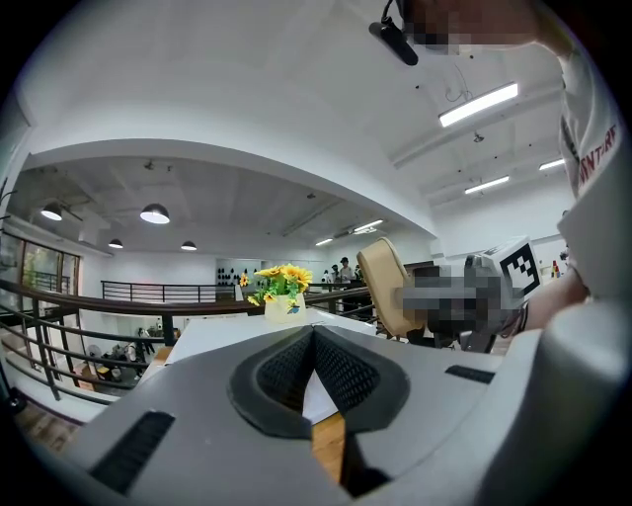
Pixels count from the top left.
- more distant of the point at 383,128 / the point at 195,197: point at 195,197
- nearest to cam (the point at 269,311|the point at 429,135): point at 269,311
- farther of the point at 233,131 and the point at 426,198: point at 426,198
- the point at 409,142 camera range (meters): 2.30
